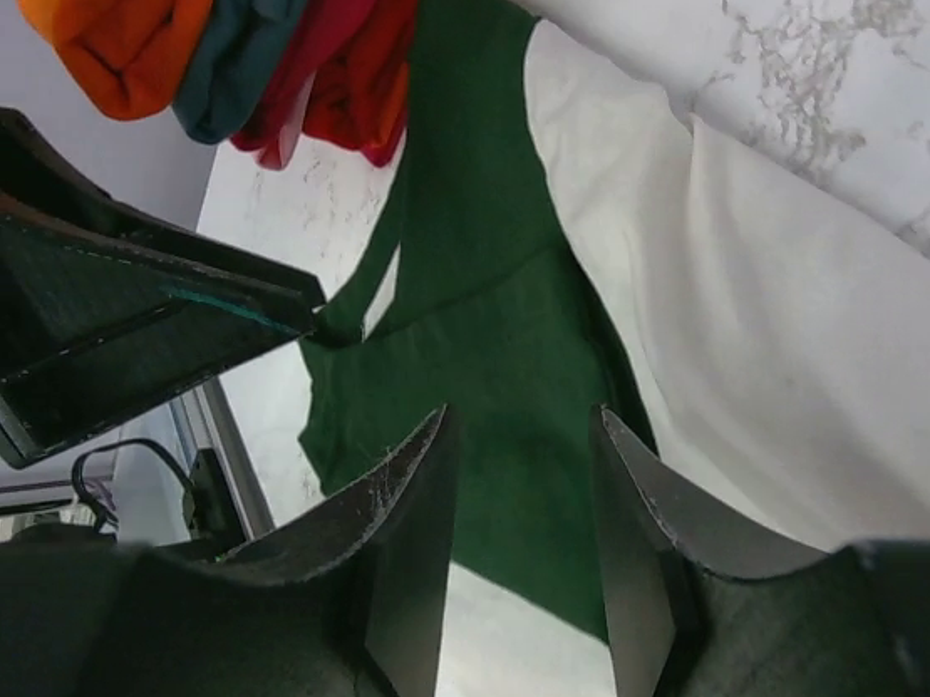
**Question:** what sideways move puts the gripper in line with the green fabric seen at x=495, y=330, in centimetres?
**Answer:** Looks like 1.1 centimetres to the left.

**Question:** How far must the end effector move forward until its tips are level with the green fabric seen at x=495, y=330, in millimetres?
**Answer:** About 82 millimetres along the axis.

